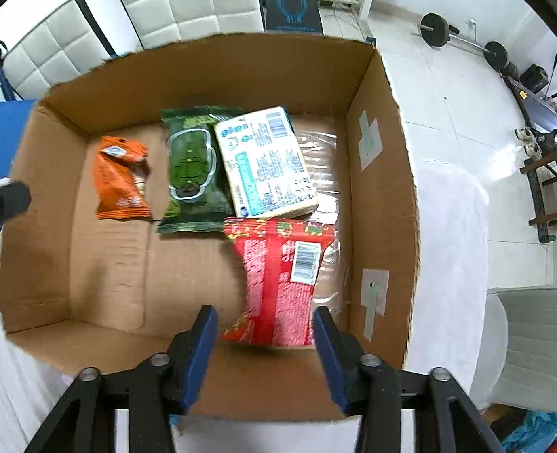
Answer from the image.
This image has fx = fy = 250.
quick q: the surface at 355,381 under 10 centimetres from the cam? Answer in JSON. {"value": true}
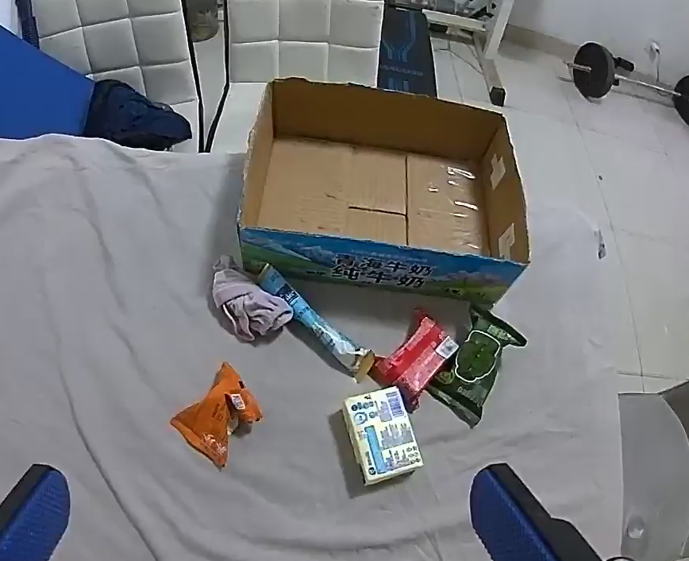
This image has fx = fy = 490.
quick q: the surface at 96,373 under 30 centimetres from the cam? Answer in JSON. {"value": false}
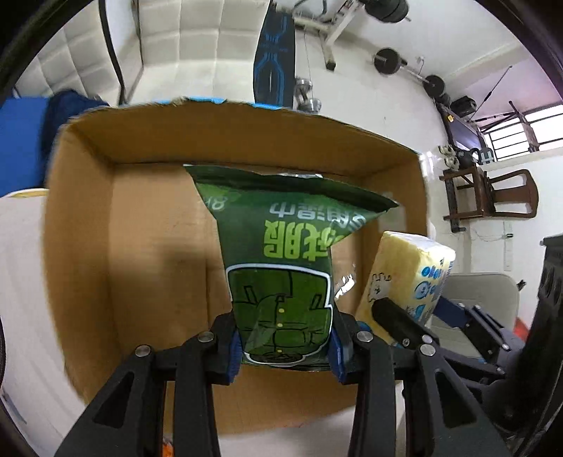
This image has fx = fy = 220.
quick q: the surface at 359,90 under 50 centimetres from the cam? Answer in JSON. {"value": false}
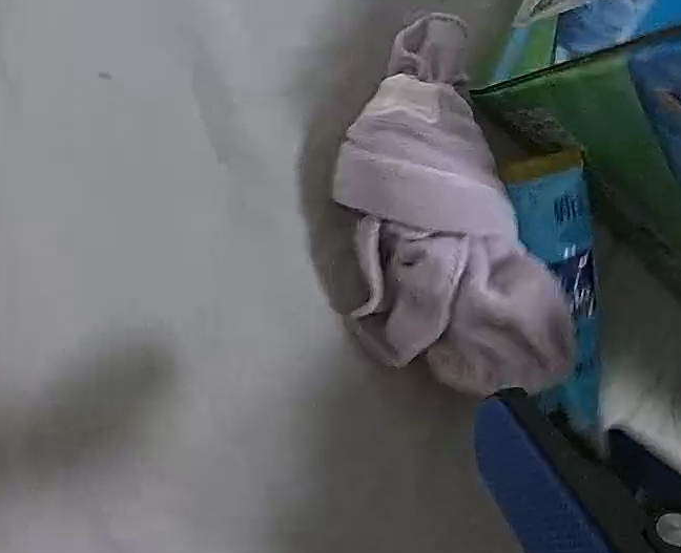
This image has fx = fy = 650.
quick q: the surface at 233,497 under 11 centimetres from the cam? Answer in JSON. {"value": false}
